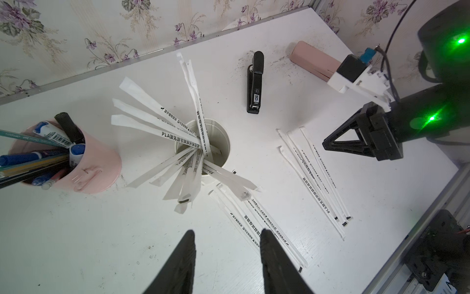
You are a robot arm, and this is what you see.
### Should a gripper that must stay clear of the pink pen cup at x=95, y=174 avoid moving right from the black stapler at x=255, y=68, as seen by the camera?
No

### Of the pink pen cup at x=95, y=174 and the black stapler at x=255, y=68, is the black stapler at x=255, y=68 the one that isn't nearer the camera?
Yes

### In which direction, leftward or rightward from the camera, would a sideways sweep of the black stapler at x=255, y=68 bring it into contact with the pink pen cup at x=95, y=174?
Leftward

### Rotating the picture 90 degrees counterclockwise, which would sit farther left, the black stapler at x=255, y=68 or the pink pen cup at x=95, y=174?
The black stapler

